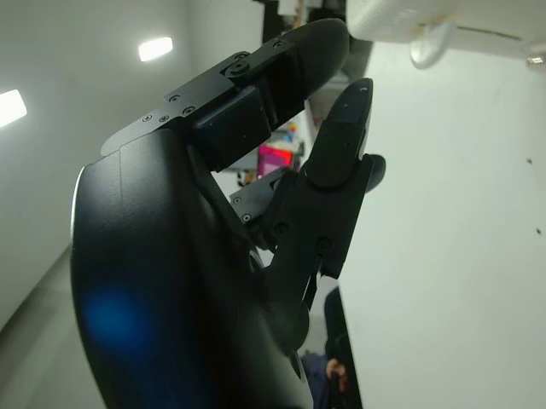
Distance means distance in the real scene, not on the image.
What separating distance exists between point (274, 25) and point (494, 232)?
3292 millimetres

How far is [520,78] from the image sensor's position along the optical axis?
0.709 ft

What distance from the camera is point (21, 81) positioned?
2.33 metres

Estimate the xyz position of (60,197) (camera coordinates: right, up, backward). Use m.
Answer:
(-2.250, 0.000, -2.755)

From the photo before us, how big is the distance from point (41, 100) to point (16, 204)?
106.1 cm

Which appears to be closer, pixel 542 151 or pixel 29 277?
pixel 542 151

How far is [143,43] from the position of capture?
3241 millimetres

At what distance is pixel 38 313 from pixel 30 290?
290 mm

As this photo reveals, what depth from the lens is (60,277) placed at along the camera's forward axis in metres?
2.85

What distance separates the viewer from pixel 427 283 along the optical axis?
1.091 feet

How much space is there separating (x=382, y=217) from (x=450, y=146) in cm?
19.5

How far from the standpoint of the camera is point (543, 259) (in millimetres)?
189

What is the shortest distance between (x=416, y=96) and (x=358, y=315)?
45.4 centimetres

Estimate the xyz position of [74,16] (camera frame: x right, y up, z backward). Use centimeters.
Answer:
(-198.8, 187.9, -256.9)

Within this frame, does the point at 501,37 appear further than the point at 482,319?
No

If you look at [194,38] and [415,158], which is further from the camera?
[194,38]

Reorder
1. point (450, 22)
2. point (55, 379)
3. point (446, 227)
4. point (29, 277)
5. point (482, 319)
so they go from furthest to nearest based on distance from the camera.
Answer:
1. point (29, 277)
2. point (55, 379)
3. point (446, 227)
4. point (482, 319)
5. point (450, 22)

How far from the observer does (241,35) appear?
364.8cm

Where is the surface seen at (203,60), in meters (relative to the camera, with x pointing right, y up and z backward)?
(-0.985, 2.166, -3.995)

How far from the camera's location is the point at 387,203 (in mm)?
457

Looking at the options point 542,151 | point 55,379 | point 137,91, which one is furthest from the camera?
point 137,91

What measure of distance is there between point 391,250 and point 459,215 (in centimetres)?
16.5

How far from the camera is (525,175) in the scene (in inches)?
8.27
